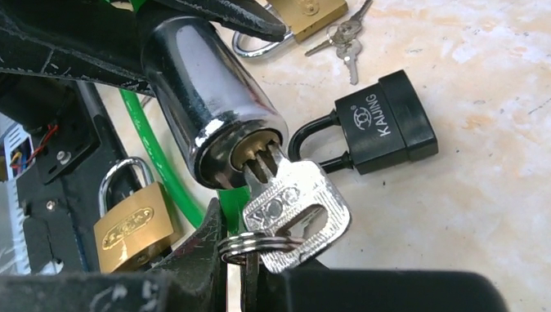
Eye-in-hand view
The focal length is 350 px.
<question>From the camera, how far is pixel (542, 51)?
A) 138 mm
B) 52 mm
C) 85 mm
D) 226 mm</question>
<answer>D</answer>
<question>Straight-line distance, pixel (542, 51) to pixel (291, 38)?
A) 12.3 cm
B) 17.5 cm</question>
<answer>B</answer>
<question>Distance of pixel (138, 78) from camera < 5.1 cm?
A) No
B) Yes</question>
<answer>A</answer>
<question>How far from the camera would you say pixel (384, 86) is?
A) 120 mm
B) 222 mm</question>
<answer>B</answer>
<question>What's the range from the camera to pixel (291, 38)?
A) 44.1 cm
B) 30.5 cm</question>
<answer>B</answer>
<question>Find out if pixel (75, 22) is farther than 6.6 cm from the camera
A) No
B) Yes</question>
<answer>B</answer>
